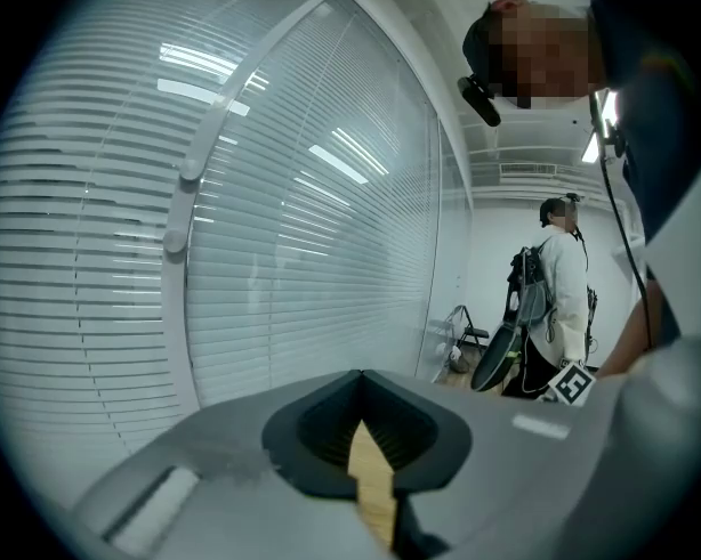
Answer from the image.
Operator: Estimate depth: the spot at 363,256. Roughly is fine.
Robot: 49 centimetres
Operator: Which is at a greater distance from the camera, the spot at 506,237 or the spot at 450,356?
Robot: the spot at 506,237
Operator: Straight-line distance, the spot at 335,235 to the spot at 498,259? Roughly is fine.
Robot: 330 centimetres
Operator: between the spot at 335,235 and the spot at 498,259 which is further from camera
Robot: the spot at 498,259
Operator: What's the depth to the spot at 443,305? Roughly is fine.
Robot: 131 centimetres
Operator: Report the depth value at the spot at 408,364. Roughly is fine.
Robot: 89 centimetres
